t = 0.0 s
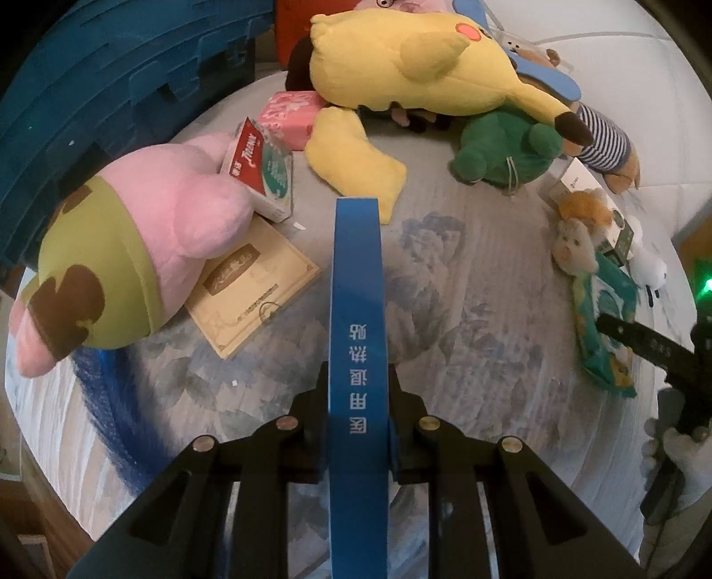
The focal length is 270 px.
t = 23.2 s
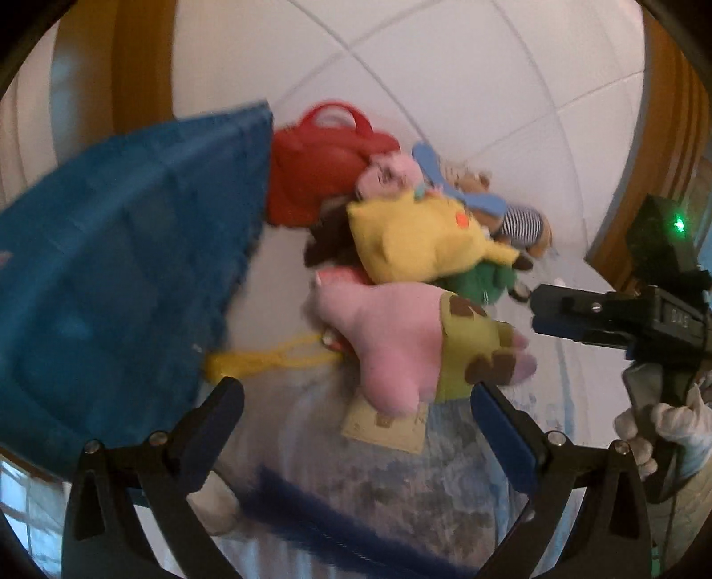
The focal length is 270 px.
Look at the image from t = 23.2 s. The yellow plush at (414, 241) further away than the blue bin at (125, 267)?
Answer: Yes.
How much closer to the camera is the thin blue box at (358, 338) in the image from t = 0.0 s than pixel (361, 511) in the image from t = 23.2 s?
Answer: 13.3 centimeters.
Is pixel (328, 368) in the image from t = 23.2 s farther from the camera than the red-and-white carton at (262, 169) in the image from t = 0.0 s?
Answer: Yes.
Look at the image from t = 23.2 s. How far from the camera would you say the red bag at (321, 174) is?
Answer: About 49.8 centimeters.
